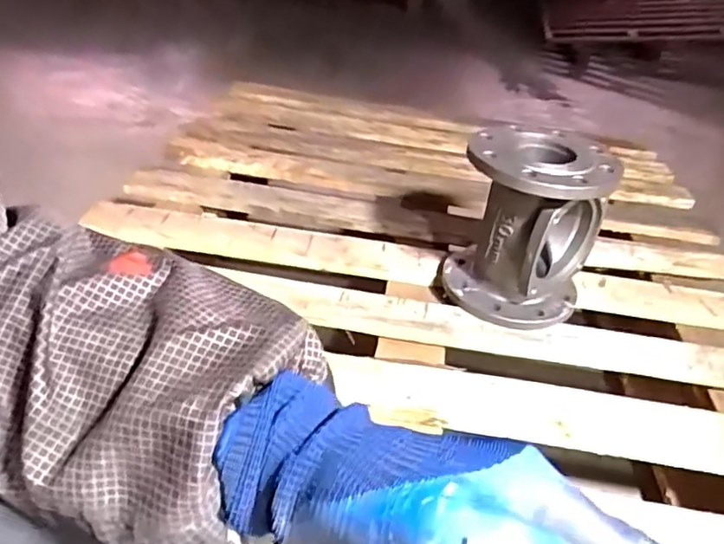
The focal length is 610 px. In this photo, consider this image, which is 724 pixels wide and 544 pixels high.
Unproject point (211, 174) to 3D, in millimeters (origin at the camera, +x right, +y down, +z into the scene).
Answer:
(-282, -183, 1136)

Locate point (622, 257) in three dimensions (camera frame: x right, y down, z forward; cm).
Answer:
(44.4, -2.4, 103.4)

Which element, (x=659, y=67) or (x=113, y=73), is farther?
(x=659, y=67)

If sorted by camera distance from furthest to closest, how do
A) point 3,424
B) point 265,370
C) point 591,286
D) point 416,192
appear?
point 416,192 > point 591,286 > point 3,424 > point 265,370

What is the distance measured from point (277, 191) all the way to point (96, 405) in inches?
34.79

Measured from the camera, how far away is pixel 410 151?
134.2 centimetres

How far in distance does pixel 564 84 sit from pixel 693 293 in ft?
4.467

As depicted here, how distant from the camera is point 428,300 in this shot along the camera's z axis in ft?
2.882

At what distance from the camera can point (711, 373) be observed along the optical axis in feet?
2.576

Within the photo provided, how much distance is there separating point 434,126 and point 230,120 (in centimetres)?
47.6

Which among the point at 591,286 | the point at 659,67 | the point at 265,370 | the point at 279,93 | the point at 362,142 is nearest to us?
the point at 265,370

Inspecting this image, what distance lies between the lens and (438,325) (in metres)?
0.820

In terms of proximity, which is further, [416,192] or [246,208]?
[416,192]

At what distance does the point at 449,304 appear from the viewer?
85.9cm

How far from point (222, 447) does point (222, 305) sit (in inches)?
2.55

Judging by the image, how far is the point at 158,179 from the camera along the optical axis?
1.094 m

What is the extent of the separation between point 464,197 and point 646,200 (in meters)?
0.394

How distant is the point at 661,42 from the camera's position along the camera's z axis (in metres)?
2.413

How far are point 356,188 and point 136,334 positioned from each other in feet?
3.067

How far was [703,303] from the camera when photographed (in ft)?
2.989

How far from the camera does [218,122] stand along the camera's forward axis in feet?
4.266

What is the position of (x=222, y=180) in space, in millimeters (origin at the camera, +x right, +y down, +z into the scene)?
(-252, -164, 1090)

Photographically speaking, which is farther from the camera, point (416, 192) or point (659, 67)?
point (659, 67)
